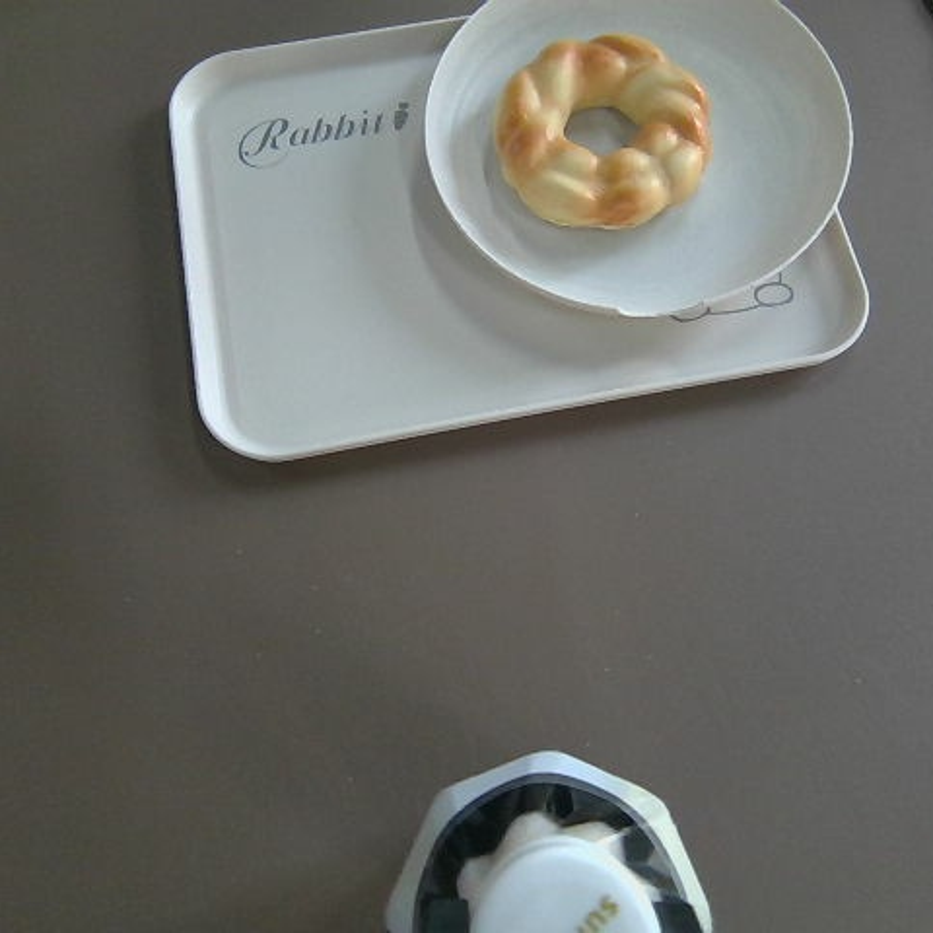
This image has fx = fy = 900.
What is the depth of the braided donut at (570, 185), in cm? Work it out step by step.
Actual size ≈ 9.9 cm
Edges: (494, 131), (708, 131)
Size in the image = 708 - 494 = 214 px
Distance = focal length * actual size / size in the image = 900 * 9.9 / 214 = 41.6 cm
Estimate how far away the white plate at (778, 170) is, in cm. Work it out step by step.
Actual size ≈ 19.5 cm
Edges: (428, 158), (848, 158)
Size in the image = 848 - 428 = 420 px
Distance = focal length * actual size / size in the image = 900 * 19.5 / 420 = 41.8 cm
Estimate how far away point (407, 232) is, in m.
0.43
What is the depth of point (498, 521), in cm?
39.0
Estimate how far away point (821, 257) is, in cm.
43.3
